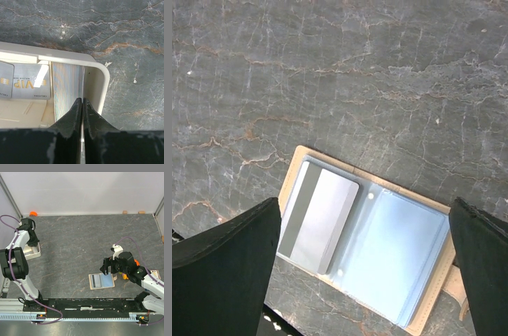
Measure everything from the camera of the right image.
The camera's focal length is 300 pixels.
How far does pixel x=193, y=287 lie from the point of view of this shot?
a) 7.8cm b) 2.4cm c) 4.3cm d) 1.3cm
a) 7.8cm
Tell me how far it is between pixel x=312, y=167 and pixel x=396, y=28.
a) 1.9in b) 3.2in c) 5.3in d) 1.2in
c) 5.3in
